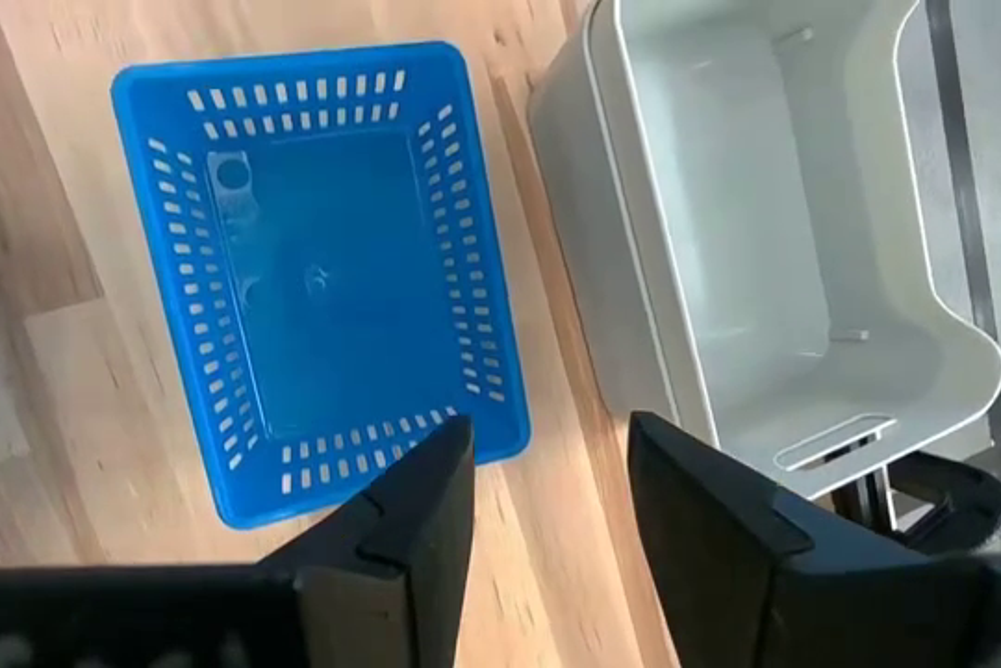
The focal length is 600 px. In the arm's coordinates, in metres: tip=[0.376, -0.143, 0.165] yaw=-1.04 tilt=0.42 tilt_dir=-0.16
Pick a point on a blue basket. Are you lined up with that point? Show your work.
Blue basket: at (306, 164)
Where the gripper would land: (419, 363)
Gap right in the image ≈ -0.048 m
Gap up in the image ≈ 0.085 m
Image right, in the arm's axes = (cos(yaw), sin(yaw)) = (cos(-1.04), sin(-1.04)) = (0.506, -0.862)
Image up, in the arm's axes = (-sin(yaw), cos(yaw)) = (0.862, 0.506)
Move = gap right * image right + gap up * image up = -0.048 * (0.506, -0.862) + 0.085 * (0.862, 0.506) = (0.049, 0.084) m
Goal = tip + move = (0.376, -0.143) + (0.049, 0.084) = (0.425, -0.059) m
Distance to move = sqrt(0.049^2 + 0.084^2) = 0.097 m
Lined up (within 0.02 m)? 0.097 >= 0.02, so no
